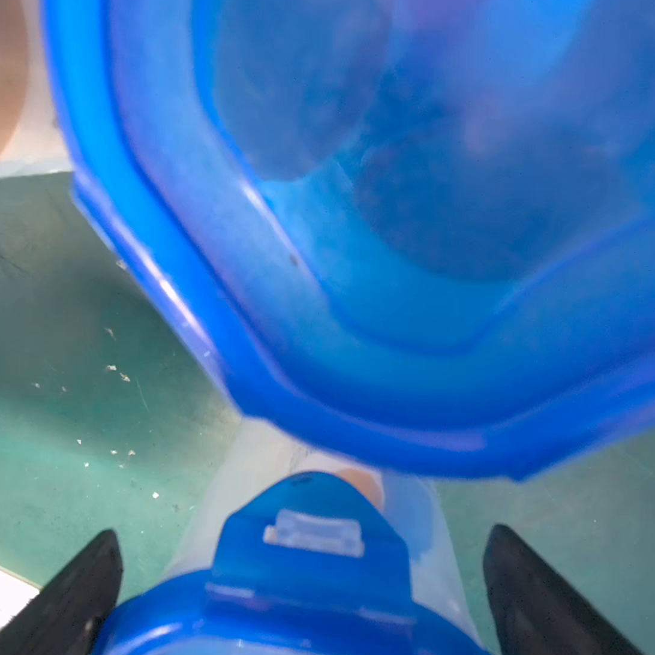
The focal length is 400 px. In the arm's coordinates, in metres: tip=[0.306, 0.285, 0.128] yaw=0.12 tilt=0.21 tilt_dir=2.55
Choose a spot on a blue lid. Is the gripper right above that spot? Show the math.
Blue lid: at (299, 627)
Going straight down, the gripper lands at: (296, 558)
Gap right in the image: about 0.004 m
Gap up in the image: about 0.012 m, ignoring height (the point only appears below the landing spot because of the viewpoint)
Image right, in the arm's axes = (cos(yaw), sin(yaw)) = (cos(0.12), sin(0.12)) = (0.993, 0.120)
Image up, in the arm's axes = (-sin(yaw), cos(yaw)) = (-0.120, 0.993)
Move = gap right * image right + gap up * image up = 0.004 * (0.993, 0.120) + 0.012 * (-0.120, 0.993) = (0.003, 0.012) m
Goal = tip + move = (0.306, 0.285) + (0.003, 0.012) = (0.309, 0.297) m
Distance to move = sqrt(0.003^2 + 0.012^2) = 0.012 m
Lined up (within 0.02 m)? 0.012 < 0.02, so yes
